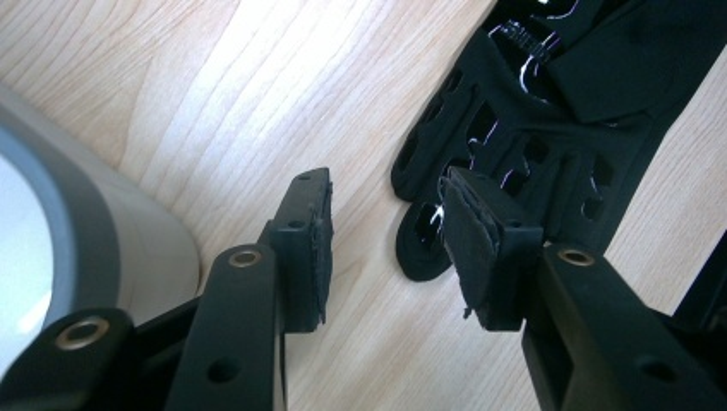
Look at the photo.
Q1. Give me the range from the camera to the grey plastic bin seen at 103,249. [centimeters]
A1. approximately 8.1 cm

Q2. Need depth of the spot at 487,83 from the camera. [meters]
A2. approximately 0.161 m

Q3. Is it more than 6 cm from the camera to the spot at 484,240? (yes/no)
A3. yes

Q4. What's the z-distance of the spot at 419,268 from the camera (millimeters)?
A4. approximately 151 mm

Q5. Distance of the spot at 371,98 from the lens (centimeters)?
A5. approximately 17.2 cm

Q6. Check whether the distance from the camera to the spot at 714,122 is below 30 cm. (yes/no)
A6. yes

